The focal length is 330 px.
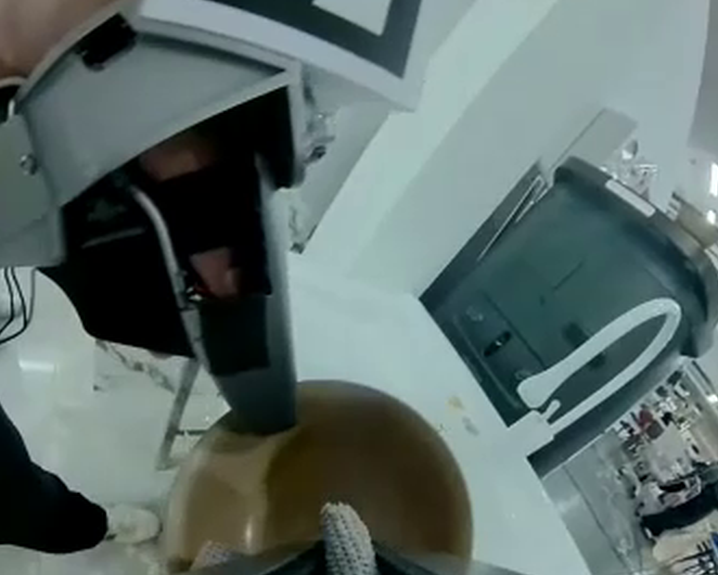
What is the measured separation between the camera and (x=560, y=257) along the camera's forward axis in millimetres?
758

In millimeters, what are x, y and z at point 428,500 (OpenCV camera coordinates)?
(28, 80, 107)

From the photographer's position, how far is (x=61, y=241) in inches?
3.21

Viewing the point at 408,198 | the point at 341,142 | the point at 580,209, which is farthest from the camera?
the point at 341,142

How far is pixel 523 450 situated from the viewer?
17.46 inches

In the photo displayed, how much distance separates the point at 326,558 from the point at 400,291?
2.488 feet

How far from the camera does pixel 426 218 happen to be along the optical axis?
70.8 cm

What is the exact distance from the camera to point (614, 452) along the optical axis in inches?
109.13

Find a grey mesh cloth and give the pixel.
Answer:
(348, 565)

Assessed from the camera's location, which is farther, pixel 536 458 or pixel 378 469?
pixel 536 458

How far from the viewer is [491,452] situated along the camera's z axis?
48.0 centimetres

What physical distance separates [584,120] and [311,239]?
6.492 feet

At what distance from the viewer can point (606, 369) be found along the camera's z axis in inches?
24.14

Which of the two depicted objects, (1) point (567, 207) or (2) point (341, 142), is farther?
(2) point (341, 142)

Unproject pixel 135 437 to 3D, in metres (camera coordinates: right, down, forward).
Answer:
(-0.708, 0.427, 0.827)

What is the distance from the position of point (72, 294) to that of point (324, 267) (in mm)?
600

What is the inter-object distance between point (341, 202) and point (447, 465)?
0.749 meters

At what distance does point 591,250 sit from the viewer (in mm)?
705
